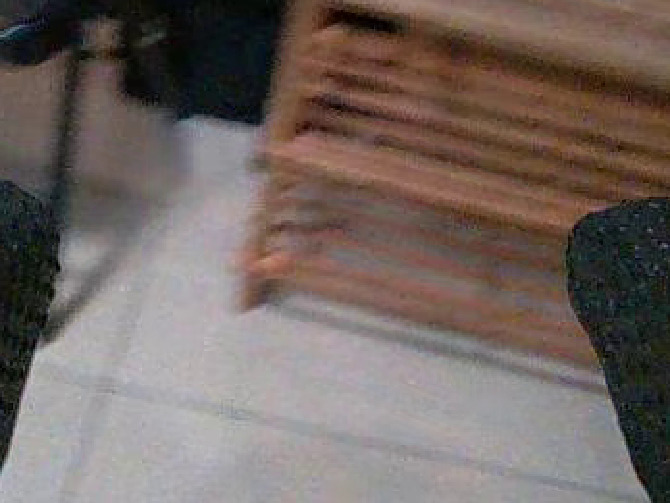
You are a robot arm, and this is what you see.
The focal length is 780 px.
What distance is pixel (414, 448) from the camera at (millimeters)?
Roughly 829 millimeters from the viewpoint.
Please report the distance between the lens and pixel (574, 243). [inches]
Looks like 4.2 inches.
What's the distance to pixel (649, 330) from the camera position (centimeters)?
Pixel (649, 330) sits about 8.8 centimeters away.
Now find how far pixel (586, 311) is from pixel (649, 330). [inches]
It comes to 0.7 inches.
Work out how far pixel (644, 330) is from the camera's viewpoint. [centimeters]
I'd say 8.9 centimeters.
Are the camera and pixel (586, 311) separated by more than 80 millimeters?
yep
